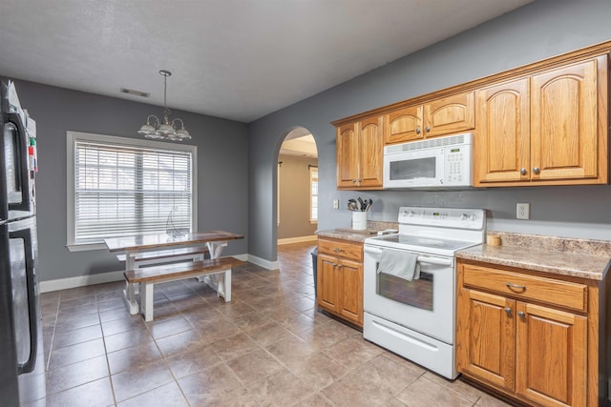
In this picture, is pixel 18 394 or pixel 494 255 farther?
pixel 494 255

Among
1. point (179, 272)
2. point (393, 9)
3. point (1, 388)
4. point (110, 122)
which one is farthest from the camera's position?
point (110, 122)

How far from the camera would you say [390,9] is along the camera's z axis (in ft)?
7.43

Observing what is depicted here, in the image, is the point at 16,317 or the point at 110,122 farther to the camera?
the point at 110,122

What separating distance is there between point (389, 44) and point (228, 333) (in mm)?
3117

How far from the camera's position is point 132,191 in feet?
14.8

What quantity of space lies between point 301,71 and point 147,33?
5.15 feet

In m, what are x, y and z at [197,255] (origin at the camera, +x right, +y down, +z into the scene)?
(-1.68, 0.81, 4.48)

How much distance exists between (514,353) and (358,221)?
1774 millimetres

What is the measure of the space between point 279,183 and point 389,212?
497 cm

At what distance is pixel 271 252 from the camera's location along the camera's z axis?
5.05 m

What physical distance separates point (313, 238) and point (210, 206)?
4.06m

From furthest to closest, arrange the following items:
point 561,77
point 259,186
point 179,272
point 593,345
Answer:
point 259,186
point 179,272
point 561,77
point 593,345

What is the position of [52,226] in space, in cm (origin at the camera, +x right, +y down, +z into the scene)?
(-339, 31, 389)

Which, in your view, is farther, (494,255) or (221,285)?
(221,285)

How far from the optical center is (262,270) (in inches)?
197

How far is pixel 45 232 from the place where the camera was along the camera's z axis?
3828 mm

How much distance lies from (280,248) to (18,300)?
631 centimetres

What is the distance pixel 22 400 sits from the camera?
3.37ft

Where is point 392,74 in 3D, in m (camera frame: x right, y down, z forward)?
(0.94, -1.38, 3.10)

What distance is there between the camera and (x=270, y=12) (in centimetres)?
231

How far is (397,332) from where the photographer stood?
2.30 m

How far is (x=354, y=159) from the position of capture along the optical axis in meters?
3.06
